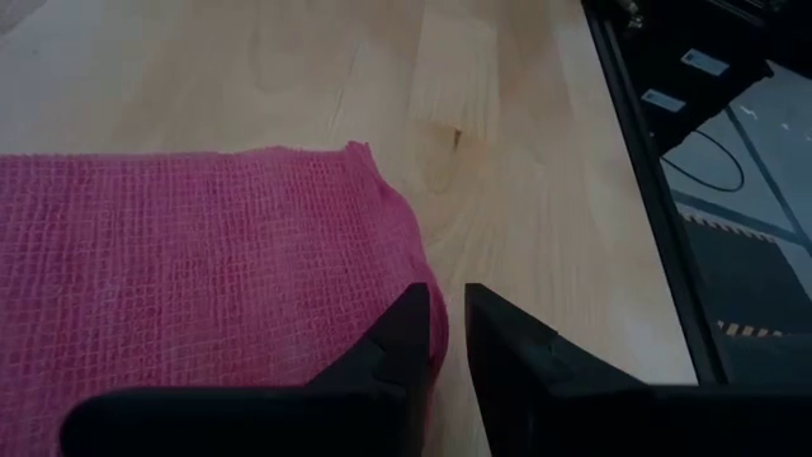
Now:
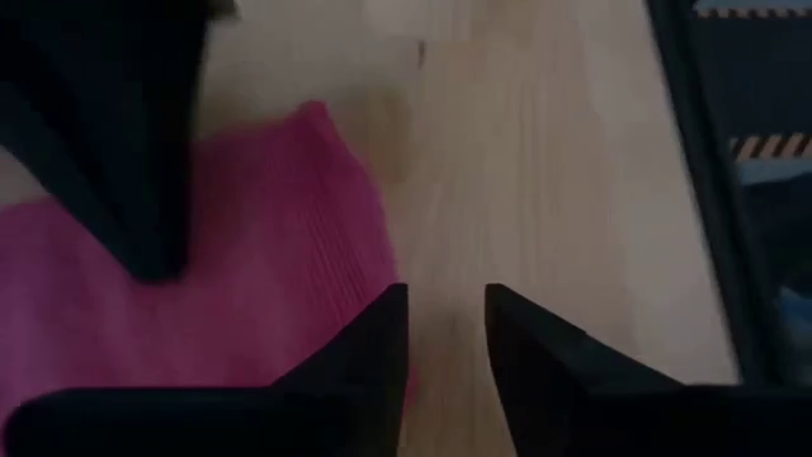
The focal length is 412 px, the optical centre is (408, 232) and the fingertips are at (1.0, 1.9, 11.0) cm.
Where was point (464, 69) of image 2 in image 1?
[490, 163]
